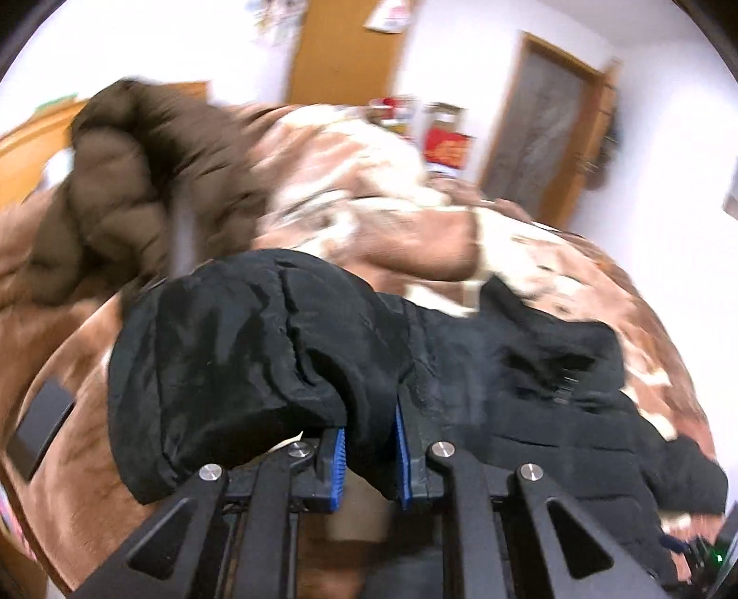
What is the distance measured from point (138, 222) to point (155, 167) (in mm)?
112

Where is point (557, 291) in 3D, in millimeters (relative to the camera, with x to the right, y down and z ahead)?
(478, -27, 633)

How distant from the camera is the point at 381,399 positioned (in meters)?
0.092

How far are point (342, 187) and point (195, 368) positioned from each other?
1.640 ft

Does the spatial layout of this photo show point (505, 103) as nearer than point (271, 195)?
No

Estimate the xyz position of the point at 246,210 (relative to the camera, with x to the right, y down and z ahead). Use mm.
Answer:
(-212, -157, 461)

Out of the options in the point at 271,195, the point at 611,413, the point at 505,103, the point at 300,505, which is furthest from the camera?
the point at 505,103

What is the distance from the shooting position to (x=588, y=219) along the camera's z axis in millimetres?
2015

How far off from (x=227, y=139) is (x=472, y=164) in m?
2.583

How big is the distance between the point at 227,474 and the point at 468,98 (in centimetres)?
288.9

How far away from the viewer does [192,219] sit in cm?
33.9

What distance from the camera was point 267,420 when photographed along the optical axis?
0.280 feet

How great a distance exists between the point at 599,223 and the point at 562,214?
39.3 centimetres

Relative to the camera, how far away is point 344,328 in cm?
10.4

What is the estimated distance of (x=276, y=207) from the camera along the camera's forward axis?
588mm

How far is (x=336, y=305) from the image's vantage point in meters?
0.111

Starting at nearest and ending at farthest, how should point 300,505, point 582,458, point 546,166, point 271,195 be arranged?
point 300,505 < point 582,458 < point 271,195 < point 546,166

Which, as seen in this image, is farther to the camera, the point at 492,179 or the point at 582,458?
the point at 492,179

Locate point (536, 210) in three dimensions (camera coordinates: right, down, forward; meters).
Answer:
(1.867, -1.015, 2.777)

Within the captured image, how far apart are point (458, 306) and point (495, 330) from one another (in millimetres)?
139

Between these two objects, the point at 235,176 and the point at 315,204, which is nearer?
the point at 235,176

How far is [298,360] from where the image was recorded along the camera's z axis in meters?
0.094

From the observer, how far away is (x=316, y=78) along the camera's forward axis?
173.0 centimetres
